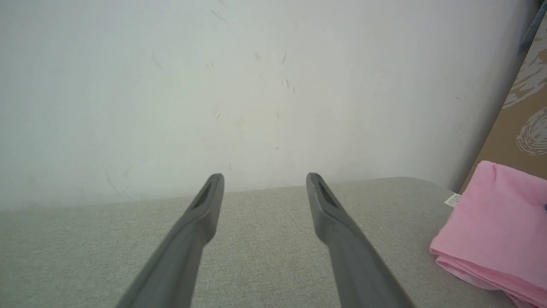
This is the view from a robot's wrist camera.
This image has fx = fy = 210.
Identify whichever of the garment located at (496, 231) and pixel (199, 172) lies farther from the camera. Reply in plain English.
Looks like pixel (199, 172).

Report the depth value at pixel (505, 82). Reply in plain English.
It's about 80.4 cm away.

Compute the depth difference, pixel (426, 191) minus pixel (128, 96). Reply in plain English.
It's 8.3 cm deeper.

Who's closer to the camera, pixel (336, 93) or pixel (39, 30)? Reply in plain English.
Pixel (39, 30) is closest.

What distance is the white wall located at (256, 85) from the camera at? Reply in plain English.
Close to 48.4 cm.

